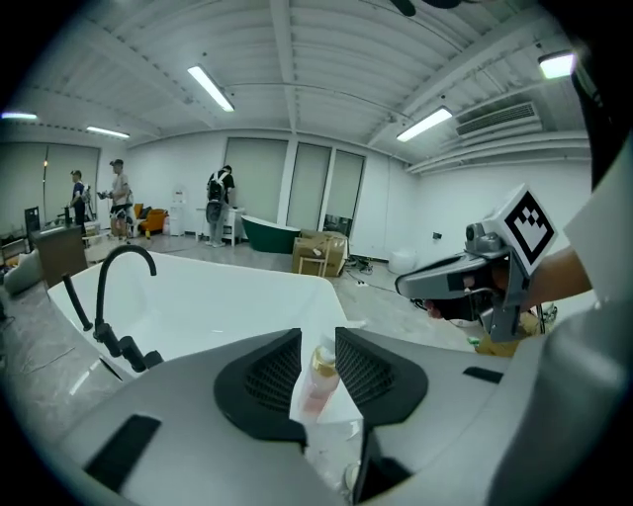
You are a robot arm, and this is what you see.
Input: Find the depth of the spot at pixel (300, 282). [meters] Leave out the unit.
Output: 0.9
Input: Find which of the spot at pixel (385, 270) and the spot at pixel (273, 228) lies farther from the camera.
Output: spot at pixel (385, 270)
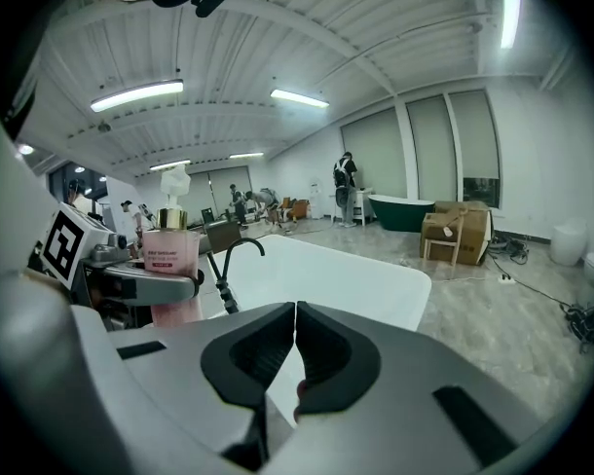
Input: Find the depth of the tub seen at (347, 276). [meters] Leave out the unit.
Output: 0.9
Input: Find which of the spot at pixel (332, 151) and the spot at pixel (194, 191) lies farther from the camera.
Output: spot at pixel (194, 191)
